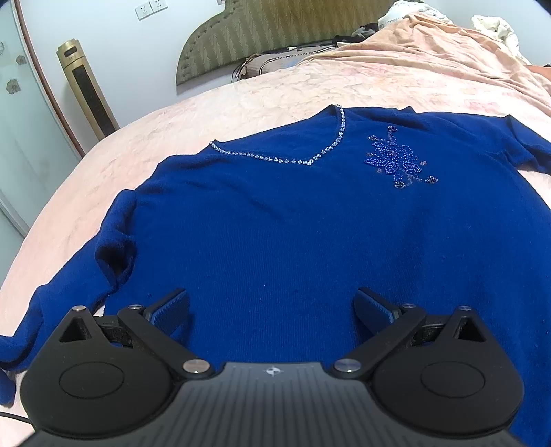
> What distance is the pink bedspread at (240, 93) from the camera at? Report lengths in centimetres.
Roughly 54 centimetres.
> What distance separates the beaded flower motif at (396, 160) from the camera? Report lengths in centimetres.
Roughly 22 centimetres.
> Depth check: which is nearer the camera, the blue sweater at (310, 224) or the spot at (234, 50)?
The blue sweater at (310, 224).
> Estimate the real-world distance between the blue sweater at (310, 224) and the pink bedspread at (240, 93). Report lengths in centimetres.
Roughly 47 centimetres.
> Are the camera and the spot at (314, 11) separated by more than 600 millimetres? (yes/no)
Yes.
